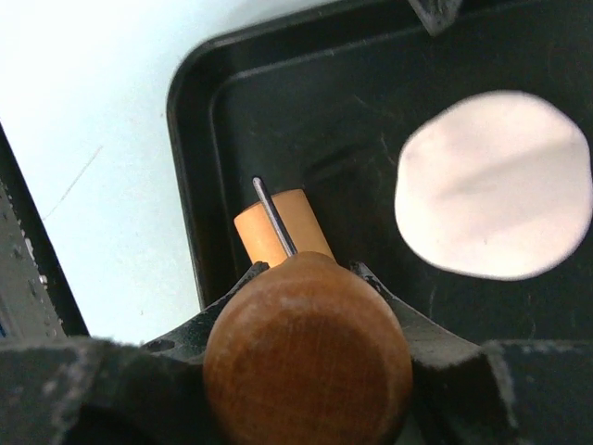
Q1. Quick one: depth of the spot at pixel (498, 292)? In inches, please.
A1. 8.0 in

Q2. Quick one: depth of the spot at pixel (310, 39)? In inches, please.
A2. 8.2 in

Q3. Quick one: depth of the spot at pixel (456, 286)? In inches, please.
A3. 8.2 in

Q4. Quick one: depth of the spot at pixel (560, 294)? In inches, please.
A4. 7.6 in

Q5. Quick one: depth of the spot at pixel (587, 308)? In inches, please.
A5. 7.5 in

